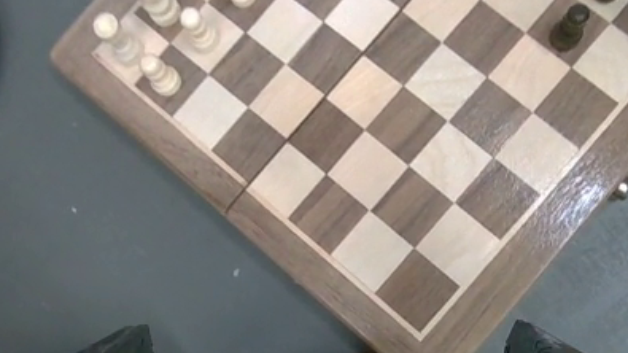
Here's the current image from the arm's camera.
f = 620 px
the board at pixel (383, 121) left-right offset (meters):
right by 0.029
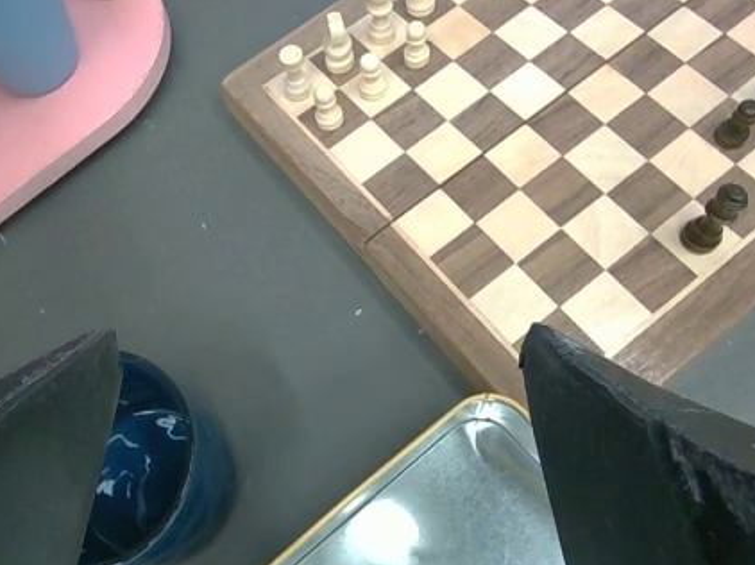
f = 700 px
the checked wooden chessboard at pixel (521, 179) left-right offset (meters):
right by 0.106
